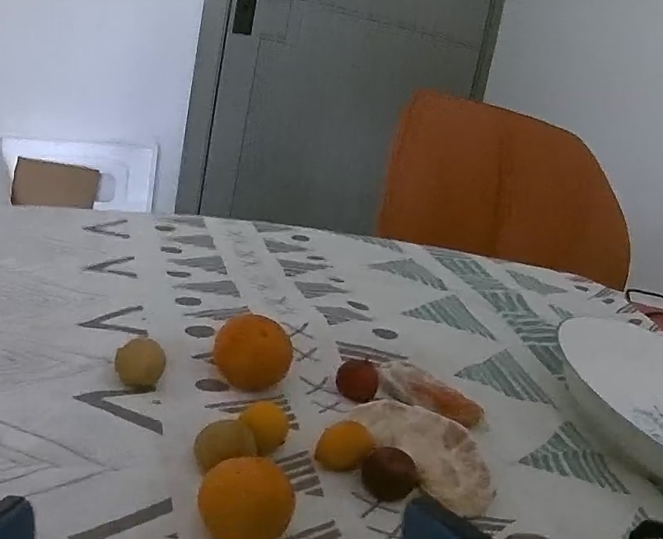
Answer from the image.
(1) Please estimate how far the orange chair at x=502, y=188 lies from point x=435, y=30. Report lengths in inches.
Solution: 39.8
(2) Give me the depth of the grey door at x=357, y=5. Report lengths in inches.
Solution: 65.8
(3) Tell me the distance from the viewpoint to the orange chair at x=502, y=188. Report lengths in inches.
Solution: 37.5
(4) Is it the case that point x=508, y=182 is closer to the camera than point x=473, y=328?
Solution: no
